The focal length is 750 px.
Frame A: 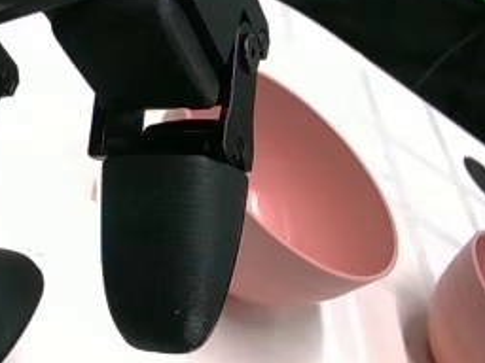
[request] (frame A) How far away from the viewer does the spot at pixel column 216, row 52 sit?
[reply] 121 mm.
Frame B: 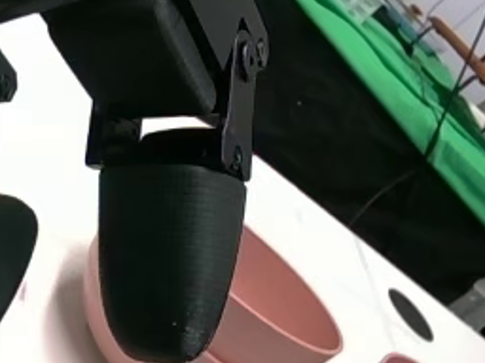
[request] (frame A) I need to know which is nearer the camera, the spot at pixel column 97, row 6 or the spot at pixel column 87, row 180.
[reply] The spot at pixel column 97, row 6.
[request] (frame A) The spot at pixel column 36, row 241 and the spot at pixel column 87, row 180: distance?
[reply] 49 mm.
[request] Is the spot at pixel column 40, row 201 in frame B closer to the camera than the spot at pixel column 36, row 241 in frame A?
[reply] Nope.
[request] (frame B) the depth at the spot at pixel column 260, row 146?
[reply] 1057 mm.
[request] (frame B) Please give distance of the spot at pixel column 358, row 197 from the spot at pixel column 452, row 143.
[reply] 150 mm.
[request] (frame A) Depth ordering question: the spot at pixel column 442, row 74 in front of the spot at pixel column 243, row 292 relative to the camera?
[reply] Nope.
